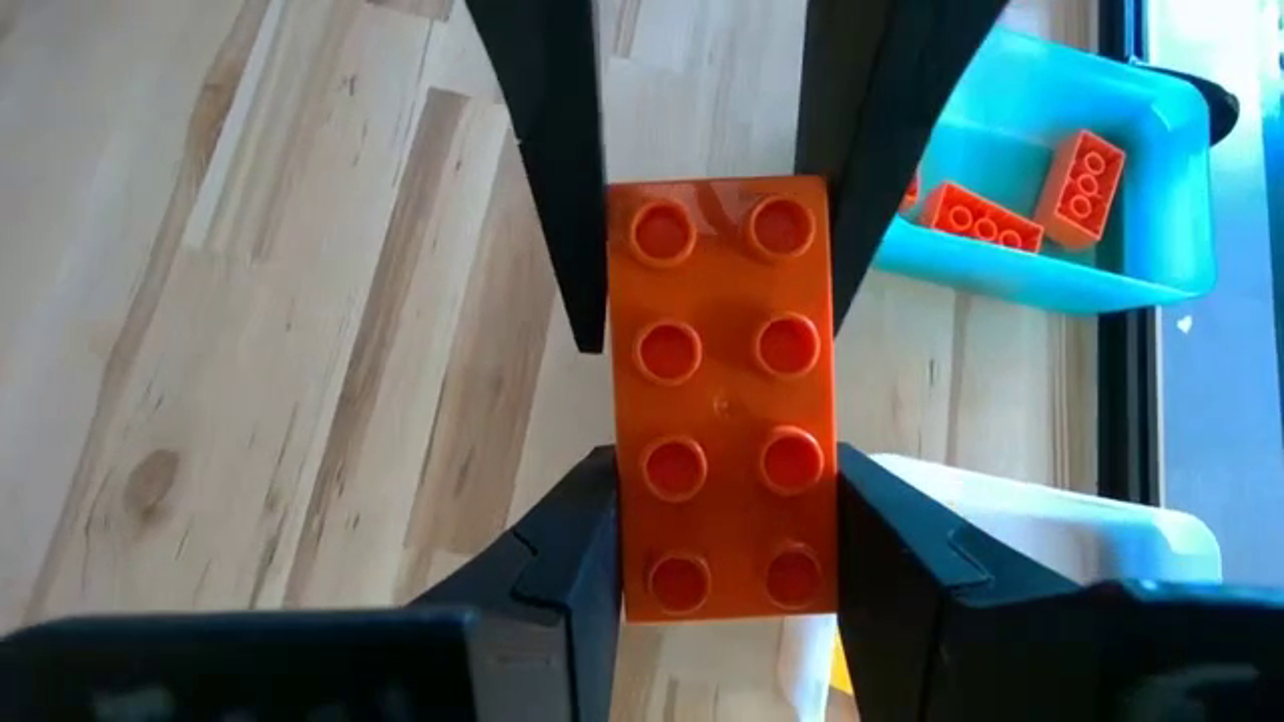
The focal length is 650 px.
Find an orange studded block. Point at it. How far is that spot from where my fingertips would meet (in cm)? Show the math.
Where the fingertips would meet: pixel (718, 473), depth ≈ 10.9 cm
Orange studded block: pixel (719, 241), depth ≈ 9.2 cm
Forward = object depth - fingertip depth = 9.2 - 10.9 = -1.7 cm
Right of the fingertips ≈ -0.2 cm
Down from the fingertips ≈ -3.5 cm
Total distance = √(forward² + right² + down²) = √((-1.7)² + (-0.2)² + (-3.5)²) = 3.9 cm
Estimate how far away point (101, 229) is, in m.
0.296
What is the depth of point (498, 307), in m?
0.324
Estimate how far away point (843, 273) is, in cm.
11.0
